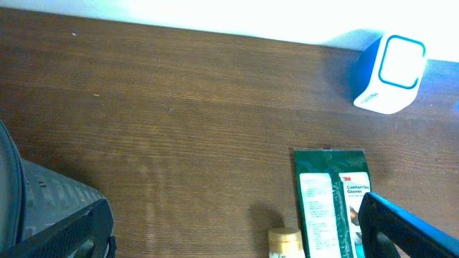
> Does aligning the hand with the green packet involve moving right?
yes
